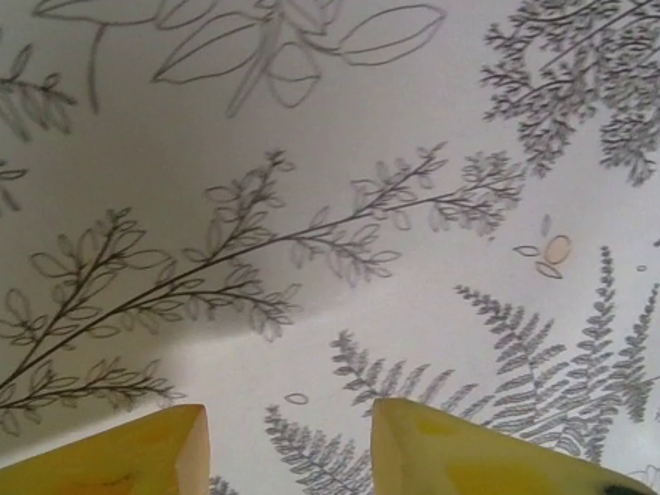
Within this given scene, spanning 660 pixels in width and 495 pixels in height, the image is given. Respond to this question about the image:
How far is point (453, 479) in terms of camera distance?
7.3 cm

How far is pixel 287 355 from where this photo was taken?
0.363 feet

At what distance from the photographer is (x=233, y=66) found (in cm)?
8.5

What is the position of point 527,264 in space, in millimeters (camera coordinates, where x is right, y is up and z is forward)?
(43, -4, 132)

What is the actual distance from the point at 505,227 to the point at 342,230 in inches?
1.54

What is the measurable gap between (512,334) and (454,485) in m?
0.072

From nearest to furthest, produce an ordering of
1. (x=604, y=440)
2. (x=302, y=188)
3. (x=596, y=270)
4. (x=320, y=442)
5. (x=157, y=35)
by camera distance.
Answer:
(x=157, y=35) < (x=302, y=188) < (x=320, y=442) < (x=596, y=270) < (x=604, y=440)

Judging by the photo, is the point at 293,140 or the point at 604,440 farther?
the point at 604,440

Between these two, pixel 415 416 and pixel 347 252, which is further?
pixel 347 252

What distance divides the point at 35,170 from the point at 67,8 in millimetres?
22

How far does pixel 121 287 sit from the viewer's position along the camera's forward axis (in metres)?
0.090

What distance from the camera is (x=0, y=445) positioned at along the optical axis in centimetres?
9.0

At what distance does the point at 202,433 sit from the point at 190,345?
0.65 inches

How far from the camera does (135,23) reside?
0.076m

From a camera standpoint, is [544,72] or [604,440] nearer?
[544,72]

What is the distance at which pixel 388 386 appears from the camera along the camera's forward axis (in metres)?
0.126

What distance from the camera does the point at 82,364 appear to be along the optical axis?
9.2cm

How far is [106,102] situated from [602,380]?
146 millimetres

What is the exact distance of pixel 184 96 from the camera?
8.3 centimetres

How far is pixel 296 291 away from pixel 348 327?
0.60 inches

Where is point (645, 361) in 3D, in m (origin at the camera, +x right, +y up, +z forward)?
(0.087, -0.032, 0.170)

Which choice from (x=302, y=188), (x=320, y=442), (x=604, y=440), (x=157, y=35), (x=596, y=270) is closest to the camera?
(x=157, y=35)

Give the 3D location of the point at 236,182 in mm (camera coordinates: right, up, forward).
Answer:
(-15, 10, 92)
